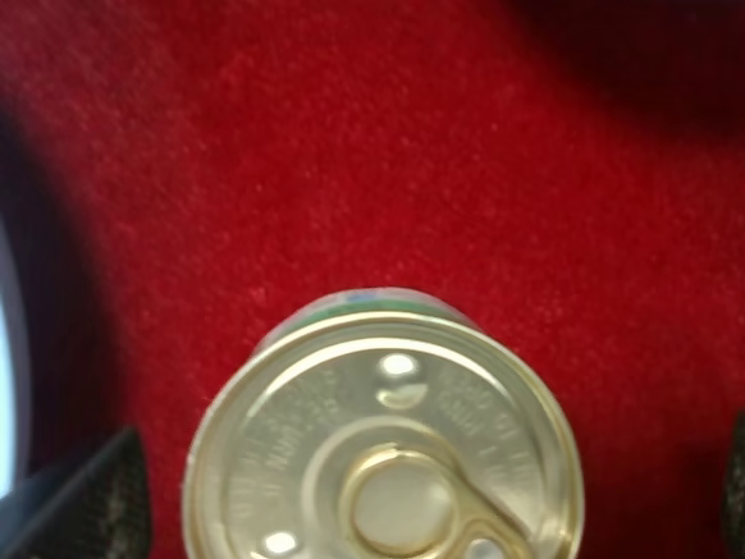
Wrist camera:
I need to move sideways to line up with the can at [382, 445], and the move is 0.7 cm to the left.
